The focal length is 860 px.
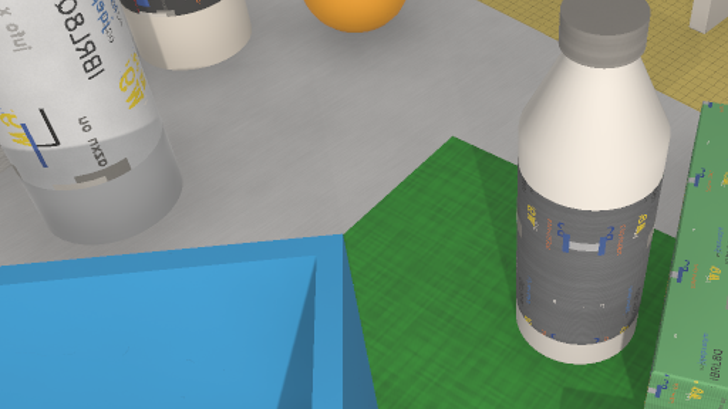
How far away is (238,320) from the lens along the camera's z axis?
12.00 inches

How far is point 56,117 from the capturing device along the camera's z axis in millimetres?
411

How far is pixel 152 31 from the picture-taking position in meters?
0.558

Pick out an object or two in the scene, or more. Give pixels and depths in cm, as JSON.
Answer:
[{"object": "box", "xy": [724, 280], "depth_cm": 35.3}, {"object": "bottle", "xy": [589, 181], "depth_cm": 29.9}]

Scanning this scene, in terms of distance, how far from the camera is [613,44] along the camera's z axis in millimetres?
274

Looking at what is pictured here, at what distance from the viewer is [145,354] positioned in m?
0.317

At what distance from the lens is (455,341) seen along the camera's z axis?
396 millimetres

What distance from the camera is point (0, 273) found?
0.961ft

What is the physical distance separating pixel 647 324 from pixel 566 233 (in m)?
0.098

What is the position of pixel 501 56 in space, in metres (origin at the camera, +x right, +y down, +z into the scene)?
(0.089, -0.096, 0.550)

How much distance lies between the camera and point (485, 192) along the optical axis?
463mm

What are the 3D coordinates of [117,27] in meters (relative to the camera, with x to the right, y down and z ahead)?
(-0.113, -0.082, 0.416)
